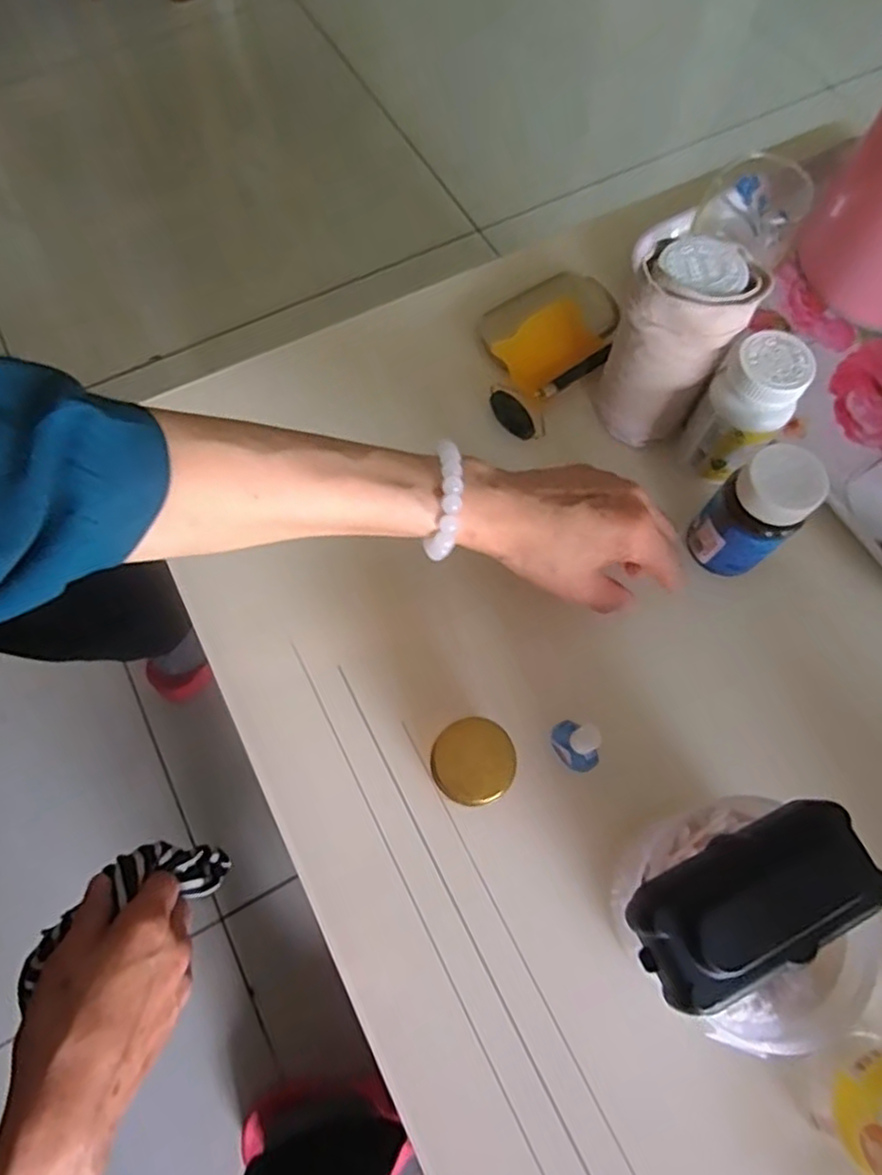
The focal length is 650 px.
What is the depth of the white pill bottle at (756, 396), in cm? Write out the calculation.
Edges: (788, 333), (706, 480)
Real size ≈ 10.5 cm
Size in the image = √((788 - 706)² + (480 - 333)²) = 168 px
Depth = focal length · real size / size in the image = 650 · 10.5 / 168 = 40.6 cm
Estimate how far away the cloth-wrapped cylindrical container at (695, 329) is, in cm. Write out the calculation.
Edges: (738, 253), (613, 439)
Real size ≈ 14.3 cm
Size in the image = √((738 - 613)² + (439 - 253)²) = 224 px
Depth = focal length · real size / size in the image = 650 · 14.3 / 224 = 41.5 cm
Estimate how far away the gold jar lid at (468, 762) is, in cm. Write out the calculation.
Edges: (473, 716), (473, 807)
Real size ≈ 4.5 cm
Size in the image = 807 - 716 = 91 px
Depth = focal length · real size / size in the image = 650 · 4.5 / 91 = 32.1 cm
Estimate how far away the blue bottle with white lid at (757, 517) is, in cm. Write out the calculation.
Edges: (700, 567), (814, 454)
Real size ≈ 9.5 cm
Size in the image = √((814 - 700)² + (567 - 454)²) = 161 px
Depth = focal length · real size / size in the image = 650 · 9.5 / 161 = 38.4 cm
